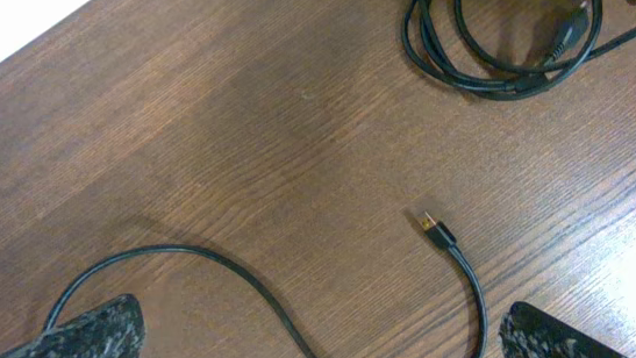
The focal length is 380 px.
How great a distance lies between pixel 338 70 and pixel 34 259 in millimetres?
294

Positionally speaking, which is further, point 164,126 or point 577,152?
point 164,126

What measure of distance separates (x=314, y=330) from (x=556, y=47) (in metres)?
0.285

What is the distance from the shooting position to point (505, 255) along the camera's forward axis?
0.888 feet

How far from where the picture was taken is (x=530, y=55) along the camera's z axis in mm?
298

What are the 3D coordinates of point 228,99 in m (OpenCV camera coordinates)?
(-0.075, -0.067, 0.321)

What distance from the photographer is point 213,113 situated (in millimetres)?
320

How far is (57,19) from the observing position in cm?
35.3

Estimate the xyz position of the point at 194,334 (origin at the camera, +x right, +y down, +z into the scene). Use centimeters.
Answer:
(-9.3, 11.8, 28.6)

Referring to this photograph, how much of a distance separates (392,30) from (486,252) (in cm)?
19.4

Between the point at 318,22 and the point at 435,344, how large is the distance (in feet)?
0.896

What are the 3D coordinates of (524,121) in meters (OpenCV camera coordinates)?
(0.162, -0.045, 0.288)

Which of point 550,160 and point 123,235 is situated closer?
point 550,160

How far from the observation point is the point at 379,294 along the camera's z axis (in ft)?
0.905

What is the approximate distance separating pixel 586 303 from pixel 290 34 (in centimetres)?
31.0

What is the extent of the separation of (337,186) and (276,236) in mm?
61

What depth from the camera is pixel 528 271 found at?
0.266 m

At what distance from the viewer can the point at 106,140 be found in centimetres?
32.6

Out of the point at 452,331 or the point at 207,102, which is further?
the point at 207,102

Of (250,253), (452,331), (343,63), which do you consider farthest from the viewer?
(343,63)

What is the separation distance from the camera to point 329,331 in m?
0.275

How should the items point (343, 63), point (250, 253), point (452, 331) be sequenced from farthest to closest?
point (343, 63) > point (250, 253) > point (452, 331)

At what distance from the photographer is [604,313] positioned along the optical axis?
0.255 meters
